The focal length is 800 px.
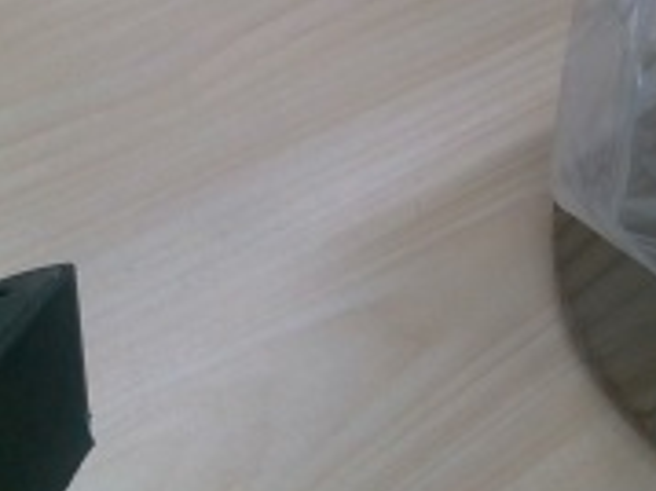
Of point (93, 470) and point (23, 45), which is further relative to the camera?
point (23, 45)

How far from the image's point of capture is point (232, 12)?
29.3 cm

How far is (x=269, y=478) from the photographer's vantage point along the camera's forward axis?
23.4 cm

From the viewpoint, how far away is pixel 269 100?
0.281 m

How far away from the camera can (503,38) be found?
308mm

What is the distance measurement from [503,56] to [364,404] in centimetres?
14.5

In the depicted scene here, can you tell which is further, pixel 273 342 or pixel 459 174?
pixel 459 174

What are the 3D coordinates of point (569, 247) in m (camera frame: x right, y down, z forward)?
(0.080, 0.001, 0.266)

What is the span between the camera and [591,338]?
0.261 meters

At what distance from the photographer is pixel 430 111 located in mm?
290

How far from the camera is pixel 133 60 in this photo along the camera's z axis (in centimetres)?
27.8

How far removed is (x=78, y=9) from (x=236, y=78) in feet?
0.203

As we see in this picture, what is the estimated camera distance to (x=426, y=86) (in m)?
0.294

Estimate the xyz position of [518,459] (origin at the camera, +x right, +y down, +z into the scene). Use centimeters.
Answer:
(5.9, 6.7, 24.8)

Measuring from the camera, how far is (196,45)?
28.5 cm

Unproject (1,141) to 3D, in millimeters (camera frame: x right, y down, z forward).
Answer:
(-108, -34, 259)

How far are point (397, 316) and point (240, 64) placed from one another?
0.106m

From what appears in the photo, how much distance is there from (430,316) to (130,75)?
132mm

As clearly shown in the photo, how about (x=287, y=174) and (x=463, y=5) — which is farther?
(x=463, y=5)

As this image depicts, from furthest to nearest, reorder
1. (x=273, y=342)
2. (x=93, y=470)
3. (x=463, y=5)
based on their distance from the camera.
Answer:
(x=463, y=5)
(x=273, y=342)
(x=93, y=470)

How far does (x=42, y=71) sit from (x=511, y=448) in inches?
7.86

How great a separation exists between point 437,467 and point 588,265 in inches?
3.16

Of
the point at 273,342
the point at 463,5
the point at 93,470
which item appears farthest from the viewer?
the point at 463,5
